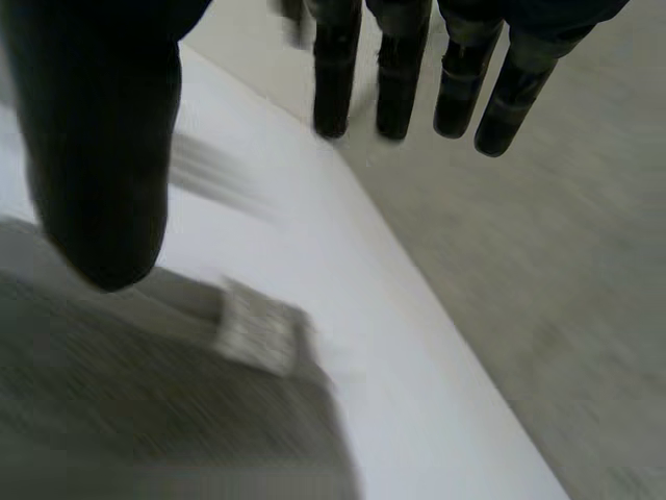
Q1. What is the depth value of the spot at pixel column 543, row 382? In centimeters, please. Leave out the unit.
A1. 56

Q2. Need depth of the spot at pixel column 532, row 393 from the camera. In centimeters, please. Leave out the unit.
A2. 57

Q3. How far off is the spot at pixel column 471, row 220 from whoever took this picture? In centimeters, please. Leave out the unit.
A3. 68

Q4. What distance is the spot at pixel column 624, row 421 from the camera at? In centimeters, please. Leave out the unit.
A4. 50

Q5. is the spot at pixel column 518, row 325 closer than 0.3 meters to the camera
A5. nope

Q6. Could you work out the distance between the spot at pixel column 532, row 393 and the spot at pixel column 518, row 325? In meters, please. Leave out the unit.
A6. 0.09

